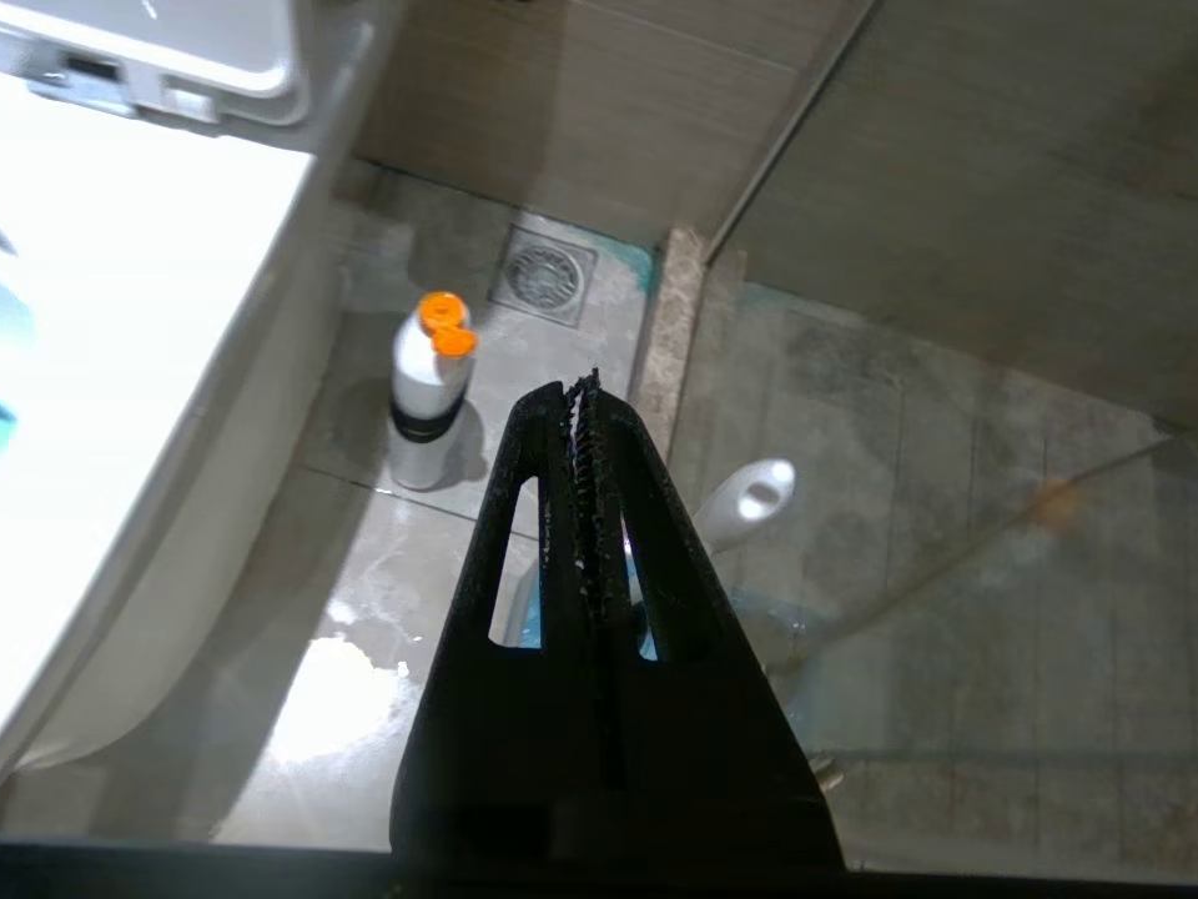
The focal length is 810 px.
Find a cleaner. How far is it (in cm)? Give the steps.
Location: (434, 341)
Edge pixels: (392, 385), (465, 395)
Apparent size = √((465 − 392)² + (395 − 385)²) = 74 px
Physical size ≈ 5.5 cm
Distance from the camera = focal length × physical size ÷ apparent size = 810 × 5.5 ÷ 74 = 60.2 cm
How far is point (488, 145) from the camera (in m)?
0.837
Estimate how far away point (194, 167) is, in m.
0.393
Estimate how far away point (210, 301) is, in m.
0.372
